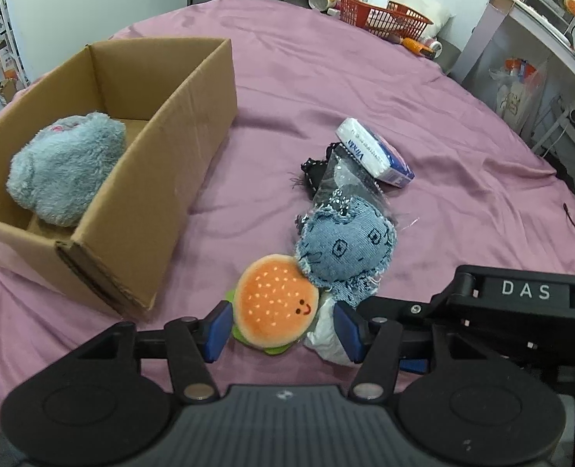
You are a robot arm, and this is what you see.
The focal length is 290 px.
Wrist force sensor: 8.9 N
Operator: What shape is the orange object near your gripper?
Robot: It is roughly round, with a slightly lumpy outline.
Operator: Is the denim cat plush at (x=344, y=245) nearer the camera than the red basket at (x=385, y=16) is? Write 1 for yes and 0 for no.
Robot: 1
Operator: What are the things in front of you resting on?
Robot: They are resting on a wrinkled pinkish-purple cloth.
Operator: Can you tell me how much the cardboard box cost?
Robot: No, I can't tell what the box cost just from seeing it.
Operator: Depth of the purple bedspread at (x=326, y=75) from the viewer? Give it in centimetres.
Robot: 32.5
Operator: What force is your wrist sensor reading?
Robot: My wrist force sensor is reading 8.9 N.
